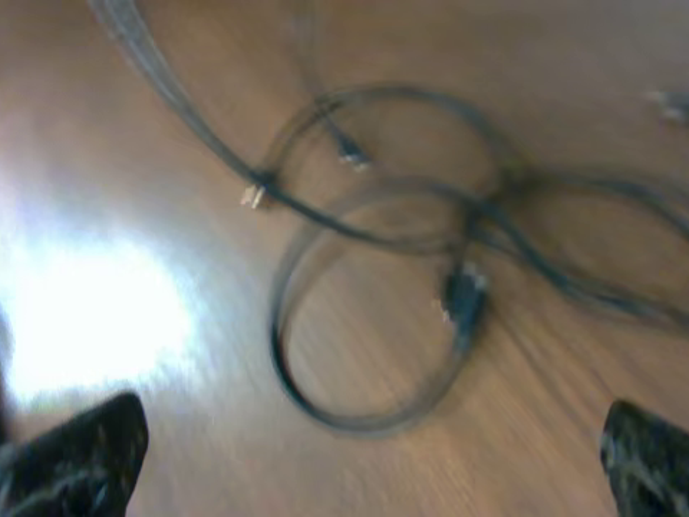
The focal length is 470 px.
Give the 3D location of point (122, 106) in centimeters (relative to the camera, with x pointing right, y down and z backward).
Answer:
(-20.8, -14.3, -45.3)

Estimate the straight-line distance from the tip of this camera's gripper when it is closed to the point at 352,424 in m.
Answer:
0.190

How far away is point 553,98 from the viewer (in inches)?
11.97

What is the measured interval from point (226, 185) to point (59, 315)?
0.168 meters

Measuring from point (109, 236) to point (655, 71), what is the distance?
42.3cm

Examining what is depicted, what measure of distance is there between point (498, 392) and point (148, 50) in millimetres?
451

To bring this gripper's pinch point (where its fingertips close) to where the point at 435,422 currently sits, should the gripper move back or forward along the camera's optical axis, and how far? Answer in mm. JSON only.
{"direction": "forward", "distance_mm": 163}

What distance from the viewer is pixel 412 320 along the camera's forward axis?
0.283 m

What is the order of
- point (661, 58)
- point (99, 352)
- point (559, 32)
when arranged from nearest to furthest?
point (661, 58) < point (559, 32) < point (99, 352)

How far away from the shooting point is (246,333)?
0.320 metres

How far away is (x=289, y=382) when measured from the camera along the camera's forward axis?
11.64 inches

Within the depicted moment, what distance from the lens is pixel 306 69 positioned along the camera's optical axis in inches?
15.37

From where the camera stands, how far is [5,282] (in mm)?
420

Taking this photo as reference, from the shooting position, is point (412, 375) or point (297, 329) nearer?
point (412, 375)

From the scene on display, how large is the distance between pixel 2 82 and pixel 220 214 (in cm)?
36.7

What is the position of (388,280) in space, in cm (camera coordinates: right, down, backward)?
(2.9, 1.4, -29.8)

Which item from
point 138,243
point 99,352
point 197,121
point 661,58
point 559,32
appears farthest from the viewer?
point 197,121

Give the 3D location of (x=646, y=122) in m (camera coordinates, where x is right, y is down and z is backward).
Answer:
(0.189, -0.085, -0.276)

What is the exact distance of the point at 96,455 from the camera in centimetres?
8.1

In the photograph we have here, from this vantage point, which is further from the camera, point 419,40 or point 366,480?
point 419,40

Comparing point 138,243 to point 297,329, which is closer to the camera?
point 297,329

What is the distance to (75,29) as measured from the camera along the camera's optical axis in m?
0.529

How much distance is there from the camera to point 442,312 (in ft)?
0.913

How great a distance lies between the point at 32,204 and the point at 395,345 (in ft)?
1.215

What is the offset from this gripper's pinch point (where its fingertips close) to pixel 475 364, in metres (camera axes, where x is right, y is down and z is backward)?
(0.068, 0.026, -0.166)

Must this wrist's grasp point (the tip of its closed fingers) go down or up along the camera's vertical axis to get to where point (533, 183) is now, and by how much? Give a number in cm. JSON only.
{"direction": "up", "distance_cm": 8.2}

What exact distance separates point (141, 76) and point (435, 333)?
1.245ft
